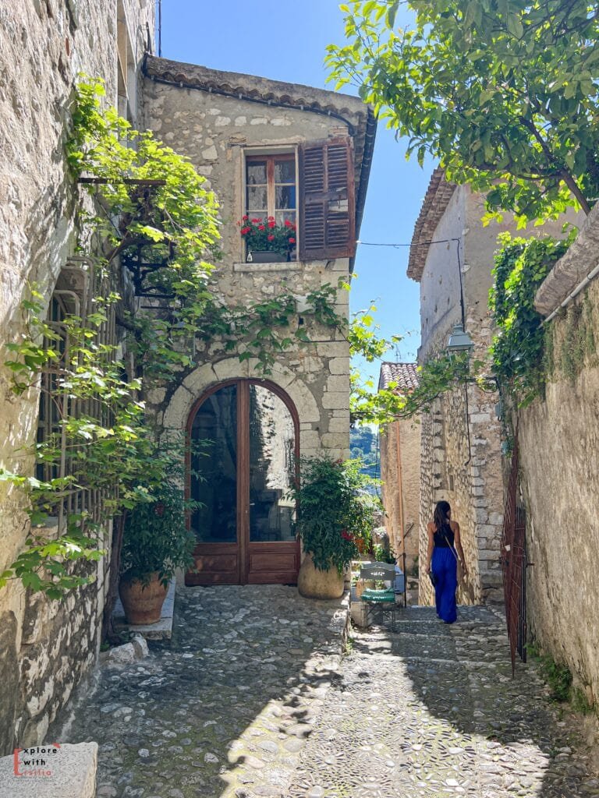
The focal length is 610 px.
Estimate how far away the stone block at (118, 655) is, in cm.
459.8
